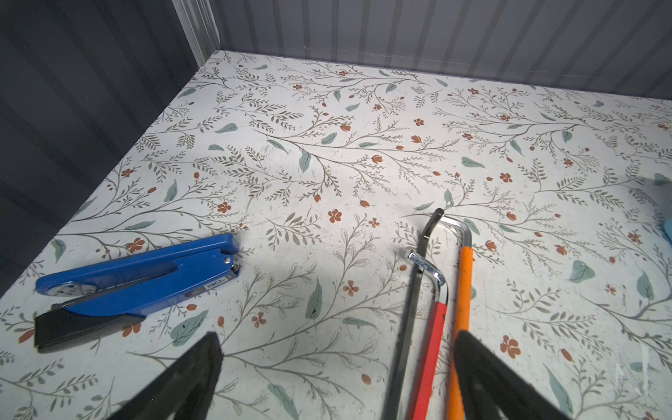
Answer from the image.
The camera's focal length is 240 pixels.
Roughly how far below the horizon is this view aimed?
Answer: 55°
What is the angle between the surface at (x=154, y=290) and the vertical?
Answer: 80°
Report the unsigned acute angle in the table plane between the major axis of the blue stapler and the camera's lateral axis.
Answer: 17°
